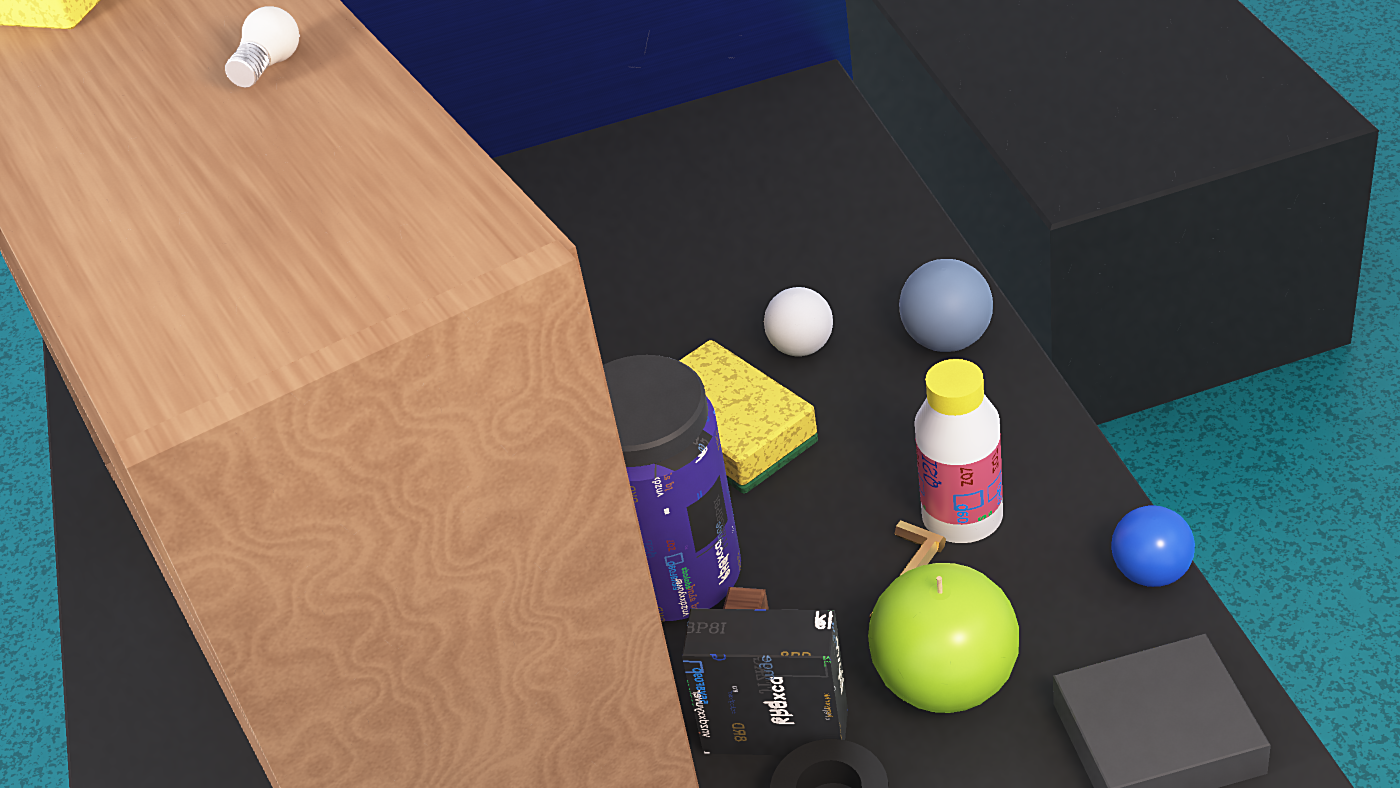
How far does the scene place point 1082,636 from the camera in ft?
3.22

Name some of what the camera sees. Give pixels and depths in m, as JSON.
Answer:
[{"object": "ball", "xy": [1153, 546], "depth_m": 0.970}, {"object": "jar", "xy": [675, 481], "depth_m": 0.952}]

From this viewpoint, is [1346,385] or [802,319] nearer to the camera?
[802,319]

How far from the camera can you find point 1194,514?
1995mm

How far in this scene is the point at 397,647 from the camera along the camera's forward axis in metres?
0.72

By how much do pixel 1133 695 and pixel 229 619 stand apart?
0.46 m

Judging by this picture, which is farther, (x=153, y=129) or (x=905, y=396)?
(x=905, y=396)

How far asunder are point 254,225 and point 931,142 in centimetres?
158.8

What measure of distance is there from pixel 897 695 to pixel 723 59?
0.60 meters

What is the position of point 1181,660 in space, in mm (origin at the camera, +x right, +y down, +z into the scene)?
(239, 132, 930)

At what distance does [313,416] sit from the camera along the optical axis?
2.083 ft

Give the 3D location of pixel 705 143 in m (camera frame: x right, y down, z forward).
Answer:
(0.004, -0.181, 1.355)

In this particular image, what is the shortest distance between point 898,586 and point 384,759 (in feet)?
0.98

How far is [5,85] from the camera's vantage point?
80.0 cm

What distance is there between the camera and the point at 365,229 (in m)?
0.69

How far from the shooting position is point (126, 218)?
714mm

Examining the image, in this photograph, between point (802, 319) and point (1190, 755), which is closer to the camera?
point (1190, 755)

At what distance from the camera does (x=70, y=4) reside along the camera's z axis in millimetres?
821
